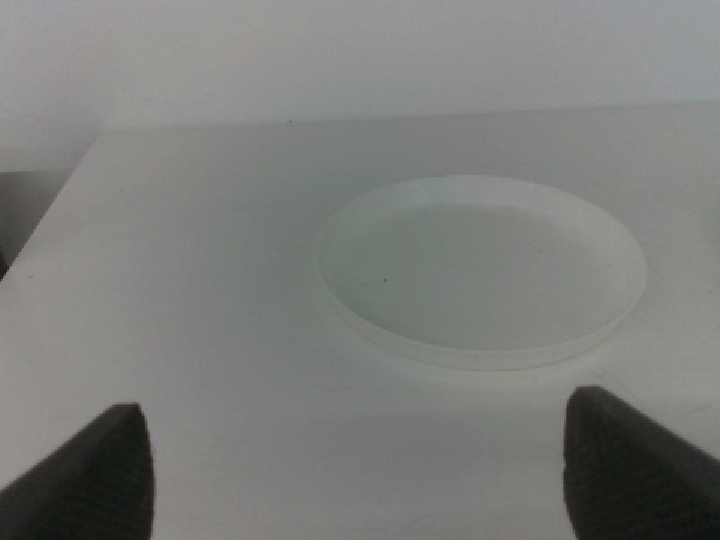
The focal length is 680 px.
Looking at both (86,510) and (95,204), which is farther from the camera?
(95,204)

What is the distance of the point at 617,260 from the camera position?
402 mm

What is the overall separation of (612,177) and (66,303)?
0.39 m

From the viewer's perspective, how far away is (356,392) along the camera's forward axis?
1.074 ft

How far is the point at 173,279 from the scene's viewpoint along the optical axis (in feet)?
1.37

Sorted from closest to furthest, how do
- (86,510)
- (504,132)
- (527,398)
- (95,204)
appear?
1. (86,510)
2. (527,398)
3. (95,204)
4. (504,132)

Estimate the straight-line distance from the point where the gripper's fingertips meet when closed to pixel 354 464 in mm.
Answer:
179

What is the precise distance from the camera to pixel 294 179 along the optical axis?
1.746ft

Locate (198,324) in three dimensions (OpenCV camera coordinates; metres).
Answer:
(-0.090, 0.031, 0.377)

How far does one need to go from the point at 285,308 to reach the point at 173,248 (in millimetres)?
108

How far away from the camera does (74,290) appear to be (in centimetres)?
41.0

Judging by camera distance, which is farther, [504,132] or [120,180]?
[504,132]

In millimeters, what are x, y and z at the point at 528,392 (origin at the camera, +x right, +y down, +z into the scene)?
(80, 58, 323)

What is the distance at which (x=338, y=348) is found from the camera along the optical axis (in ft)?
1.17

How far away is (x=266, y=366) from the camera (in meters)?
0.34

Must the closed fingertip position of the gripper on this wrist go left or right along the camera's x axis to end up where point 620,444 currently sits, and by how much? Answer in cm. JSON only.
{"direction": "right", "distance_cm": 3.5}

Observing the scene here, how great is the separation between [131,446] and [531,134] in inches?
21.21

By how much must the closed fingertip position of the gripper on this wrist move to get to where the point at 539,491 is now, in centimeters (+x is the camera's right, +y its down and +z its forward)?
(7.0, 6.0, 15.6)

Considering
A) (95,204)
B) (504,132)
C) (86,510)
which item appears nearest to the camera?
(86,510)

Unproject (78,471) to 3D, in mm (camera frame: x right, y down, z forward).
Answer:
(-37, 27, 90)

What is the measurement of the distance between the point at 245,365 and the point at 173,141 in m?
0.33

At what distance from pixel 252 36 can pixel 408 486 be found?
0.43 m

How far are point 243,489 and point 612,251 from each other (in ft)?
0.85

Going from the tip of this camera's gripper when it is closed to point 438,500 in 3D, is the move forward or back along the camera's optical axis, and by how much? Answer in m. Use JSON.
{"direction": "forward", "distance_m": 0.154}

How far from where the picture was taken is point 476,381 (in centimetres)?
33.1

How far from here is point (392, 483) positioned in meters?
0.28

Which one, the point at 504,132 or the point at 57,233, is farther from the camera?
the point at 504,132
